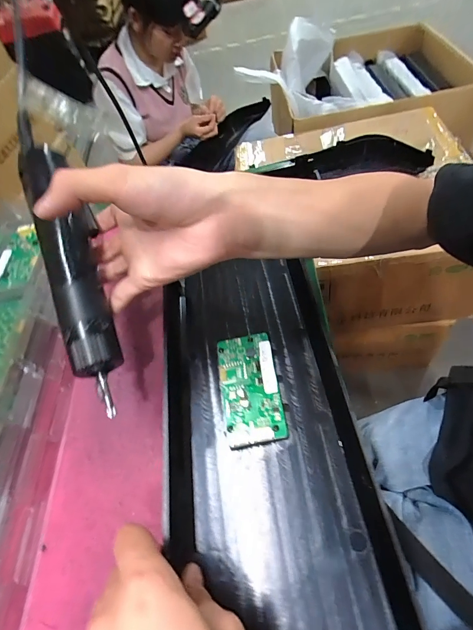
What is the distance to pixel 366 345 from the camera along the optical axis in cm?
93.6

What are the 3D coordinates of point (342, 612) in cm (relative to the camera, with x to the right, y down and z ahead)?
(6.4, 18.0, 20.6)

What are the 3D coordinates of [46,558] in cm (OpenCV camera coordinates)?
(-13.9, 17.9, 25.5)

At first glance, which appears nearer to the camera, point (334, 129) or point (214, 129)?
point (334, 129)

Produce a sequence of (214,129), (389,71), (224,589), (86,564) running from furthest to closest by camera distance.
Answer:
1. (389,71)
2. (214,129)
3. (86,564)
4. (224,589)

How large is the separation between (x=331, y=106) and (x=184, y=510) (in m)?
1.115

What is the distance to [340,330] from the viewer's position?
2.889 feet

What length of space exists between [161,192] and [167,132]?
1.070 meters

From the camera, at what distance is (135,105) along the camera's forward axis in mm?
1000

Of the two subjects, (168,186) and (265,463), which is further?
(265,463)

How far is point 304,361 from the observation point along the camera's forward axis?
0.297 m

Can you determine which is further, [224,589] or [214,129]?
[214,129]

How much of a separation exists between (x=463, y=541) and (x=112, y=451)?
1.141ft

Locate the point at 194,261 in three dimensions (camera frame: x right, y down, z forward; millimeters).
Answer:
(-27, -35, 222)

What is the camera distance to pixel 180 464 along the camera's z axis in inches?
10.85

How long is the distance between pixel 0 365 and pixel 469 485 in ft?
1.511

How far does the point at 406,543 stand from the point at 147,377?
1.020 ft

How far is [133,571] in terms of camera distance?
0.165 meters

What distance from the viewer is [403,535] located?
0.346 meters

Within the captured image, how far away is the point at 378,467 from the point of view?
0.411 meters

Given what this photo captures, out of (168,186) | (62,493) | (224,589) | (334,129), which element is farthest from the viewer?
(334,129)

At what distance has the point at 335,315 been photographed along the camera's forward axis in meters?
0.827

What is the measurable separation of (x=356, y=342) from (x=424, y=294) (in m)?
0.221
